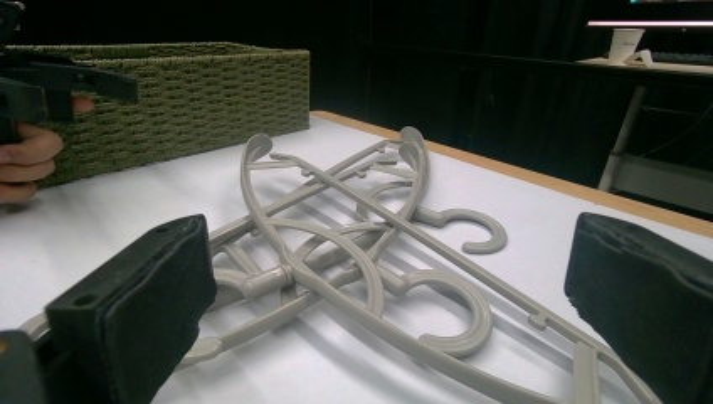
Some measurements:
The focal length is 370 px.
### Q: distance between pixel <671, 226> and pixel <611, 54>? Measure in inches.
Roughly 39.5 in.

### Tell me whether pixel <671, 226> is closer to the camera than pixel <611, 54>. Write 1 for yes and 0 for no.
1

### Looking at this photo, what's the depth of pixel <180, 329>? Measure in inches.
Roughly 2.9 in.

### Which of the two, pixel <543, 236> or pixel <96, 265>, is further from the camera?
Pixel <543, 236>.

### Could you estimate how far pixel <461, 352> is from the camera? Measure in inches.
Roughly 7.8 in.

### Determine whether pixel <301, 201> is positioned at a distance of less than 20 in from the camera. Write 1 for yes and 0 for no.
1

